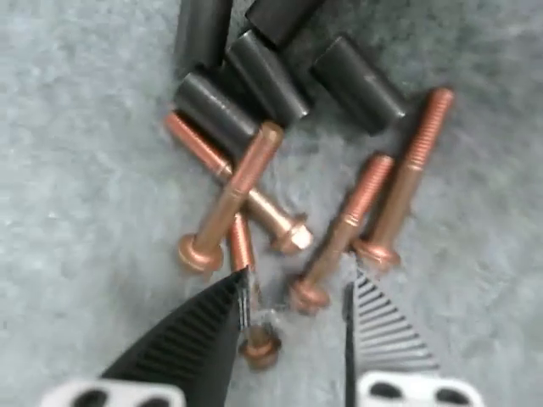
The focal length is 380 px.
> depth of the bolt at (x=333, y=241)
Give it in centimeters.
16.4 cm.
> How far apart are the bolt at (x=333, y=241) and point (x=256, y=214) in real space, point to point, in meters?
0.035 m.
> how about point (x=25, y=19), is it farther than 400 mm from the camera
No.
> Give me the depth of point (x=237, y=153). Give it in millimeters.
154 mm.
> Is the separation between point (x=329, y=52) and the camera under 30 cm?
Yes.
